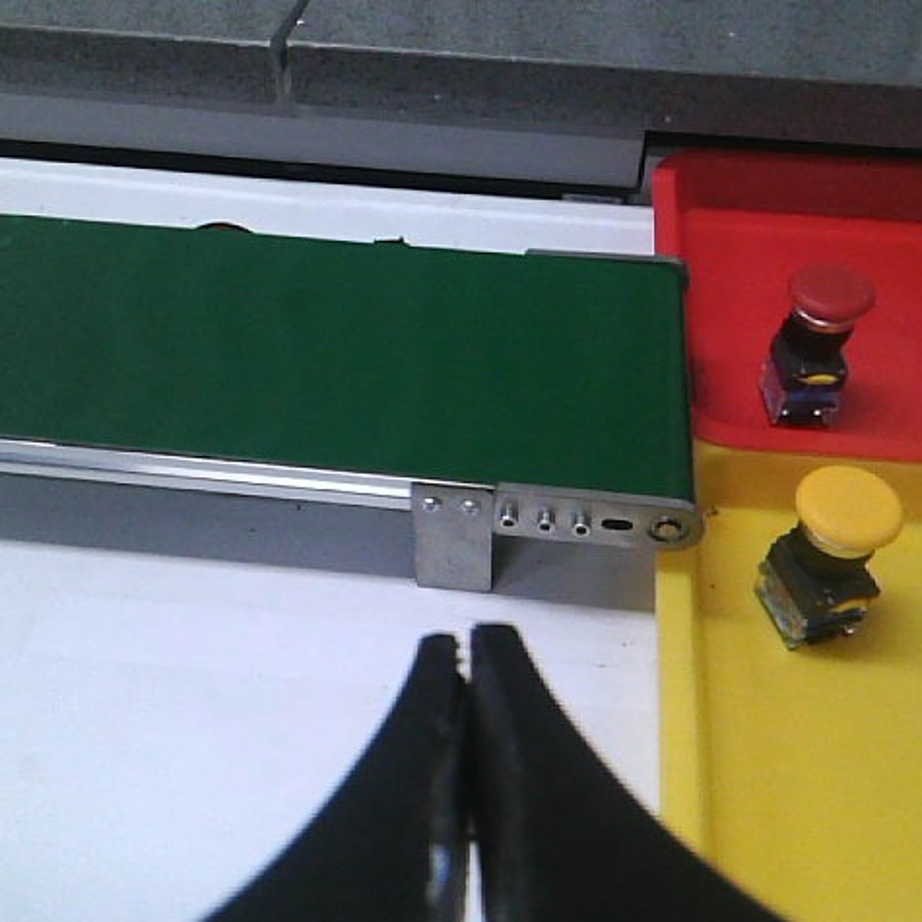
If a loop walks image rows from top to bottom, which of the yellow button at pixel <835, 546> or the red button at pixel <820, 344> does it hit first? -> the red button
If a plan requires the red button at pixel <820, 344> to be right of the gripper in the camera view, is that requirement met? -> yes
In a sideways sweep starting at the far left edge of the camera view, does the gripper line up with the red button at pixel <820, 344> after or before its current spot? -> after
